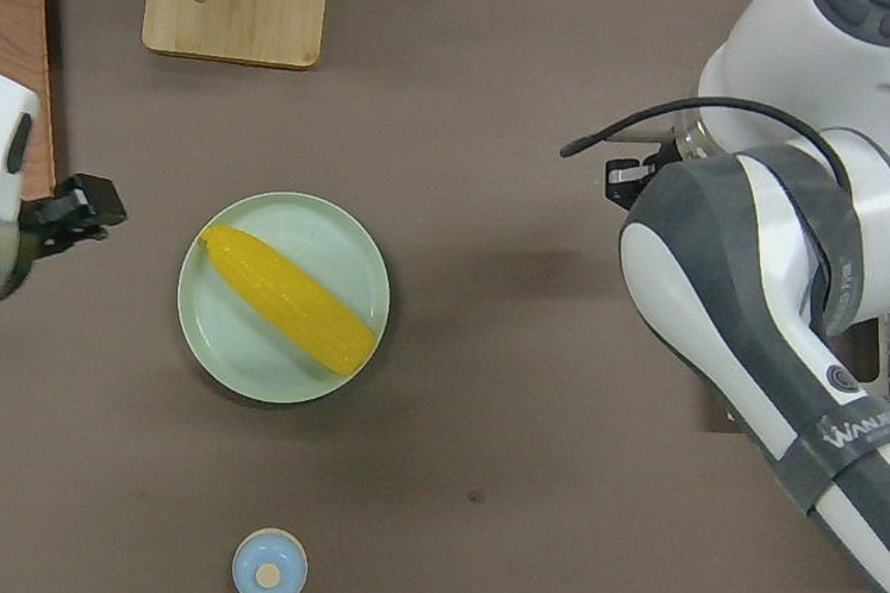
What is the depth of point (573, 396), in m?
0.84
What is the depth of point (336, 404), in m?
0.84
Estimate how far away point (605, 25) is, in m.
0.88
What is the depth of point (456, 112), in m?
0.87
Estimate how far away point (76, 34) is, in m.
0.88
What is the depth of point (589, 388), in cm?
84.4
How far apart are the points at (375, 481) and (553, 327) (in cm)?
20.8
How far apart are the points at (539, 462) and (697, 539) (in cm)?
15.4
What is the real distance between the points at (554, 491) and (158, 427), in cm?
35.4
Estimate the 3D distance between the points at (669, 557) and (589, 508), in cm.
8.1
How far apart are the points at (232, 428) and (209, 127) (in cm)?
27.2
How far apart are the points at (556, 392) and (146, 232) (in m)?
0.39
